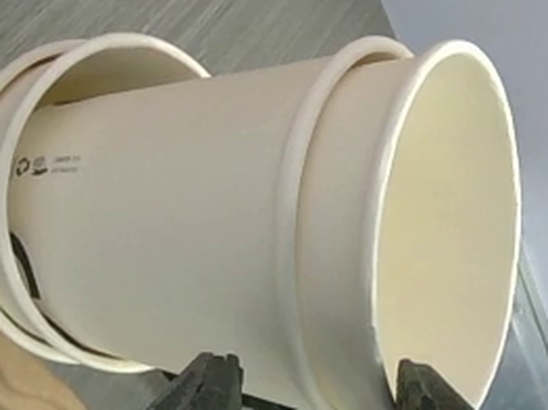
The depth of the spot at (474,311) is 0.205 meters.
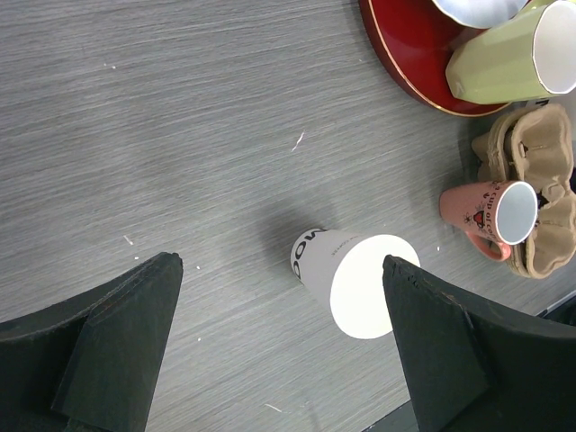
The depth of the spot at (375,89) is 0.388 meters.
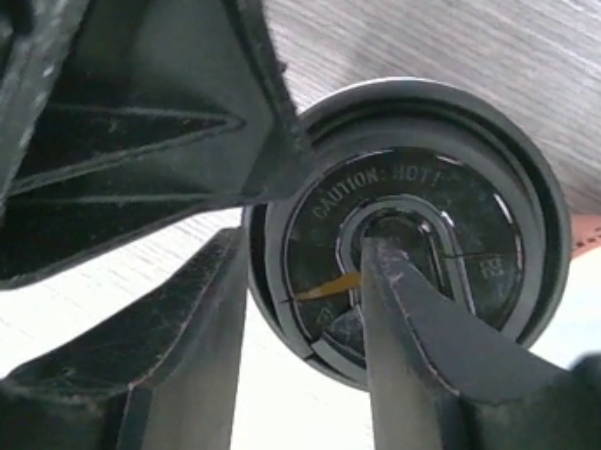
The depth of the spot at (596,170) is 0.279 meters.
